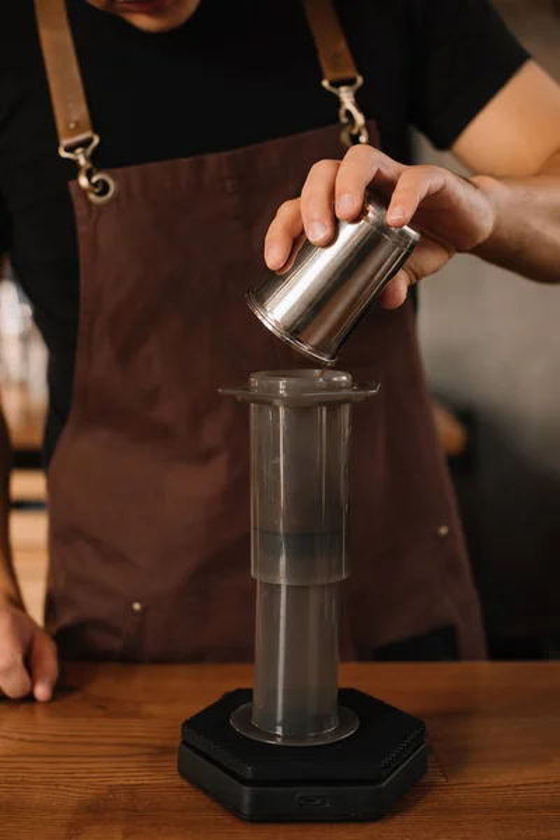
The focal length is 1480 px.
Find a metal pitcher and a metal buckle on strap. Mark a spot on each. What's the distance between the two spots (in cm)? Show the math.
Metal pitcher: pixel (332, 283), depth ~ 92.2 cm
Metal buckle on strap: pixel (87, 168), depth ~ 120.5 cm
Difference in the image plane ~ 22.4 cm
Depth difference = 120.5 - 92.2 = 28.3 cm
Total distance = sqrt(difference in the image plane**2 + depth difference**2) = sqrt(22.4**2 + 28.3**2) = 36.1 cm
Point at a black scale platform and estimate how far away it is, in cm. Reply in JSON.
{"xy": [308, 767], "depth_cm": 90.7}
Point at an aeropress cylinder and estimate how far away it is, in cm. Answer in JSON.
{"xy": [297, 552], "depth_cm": 93.7}
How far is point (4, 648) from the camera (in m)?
1.077
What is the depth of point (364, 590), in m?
1.234
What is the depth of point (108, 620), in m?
1.240
